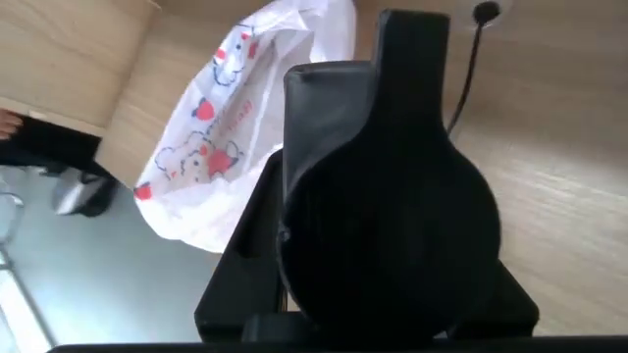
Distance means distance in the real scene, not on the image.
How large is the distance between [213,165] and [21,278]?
267.7cm

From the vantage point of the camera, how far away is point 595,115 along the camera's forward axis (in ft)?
0.859

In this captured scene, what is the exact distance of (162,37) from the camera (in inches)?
23.55

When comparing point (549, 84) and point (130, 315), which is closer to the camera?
point (549, 84)

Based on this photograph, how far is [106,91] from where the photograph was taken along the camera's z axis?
0.629m

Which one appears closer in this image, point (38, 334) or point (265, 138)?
point (265, 138)

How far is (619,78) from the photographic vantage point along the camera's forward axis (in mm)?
259

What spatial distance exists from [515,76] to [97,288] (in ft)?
7.056

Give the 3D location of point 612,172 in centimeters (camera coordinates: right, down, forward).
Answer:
(23.6, -0.1, 24.9)

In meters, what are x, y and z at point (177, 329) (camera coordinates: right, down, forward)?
(-0.612, 0.705, 1.419)

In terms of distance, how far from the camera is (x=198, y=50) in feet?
1.763

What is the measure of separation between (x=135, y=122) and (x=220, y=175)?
0.260 m

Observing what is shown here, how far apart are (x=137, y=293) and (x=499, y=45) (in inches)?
71.75

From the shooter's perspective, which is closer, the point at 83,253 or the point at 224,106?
the point at 224,106

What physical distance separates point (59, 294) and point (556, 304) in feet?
8.212

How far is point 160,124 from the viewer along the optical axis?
54.9cm

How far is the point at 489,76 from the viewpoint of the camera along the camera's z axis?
0.308 meters

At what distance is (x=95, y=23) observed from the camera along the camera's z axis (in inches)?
22.38

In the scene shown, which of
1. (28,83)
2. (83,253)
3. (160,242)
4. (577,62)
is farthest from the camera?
(83,253)

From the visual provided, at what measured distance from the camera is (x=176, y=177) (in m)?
0.420

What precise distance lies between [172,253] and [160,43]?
47.13 inches

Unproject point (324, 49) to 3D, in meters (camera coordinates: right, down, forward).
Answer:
(0.011, -0.127, 0.328)

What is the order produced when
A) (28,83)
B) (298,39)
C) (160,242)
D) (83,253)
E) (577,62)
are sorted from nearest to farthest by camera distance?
(577,62) < (298,39) < (28,83) < (160,242) < (83,253)
